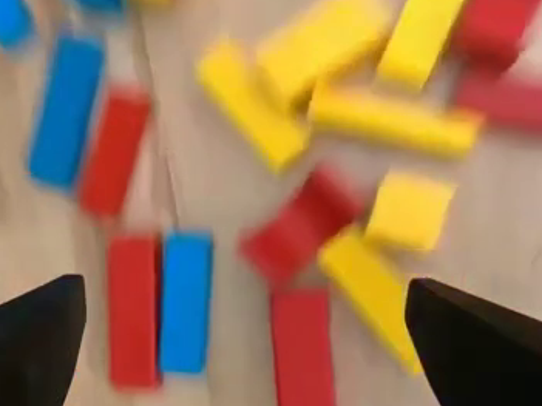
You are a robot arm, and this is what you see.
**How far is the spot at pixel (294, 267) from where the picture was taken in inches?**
10.1 in

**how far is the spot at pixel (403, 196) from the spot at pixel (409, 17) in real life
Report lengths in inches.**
3.5 in

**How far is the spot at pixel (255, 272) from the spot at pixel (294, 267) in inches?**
1.1 in

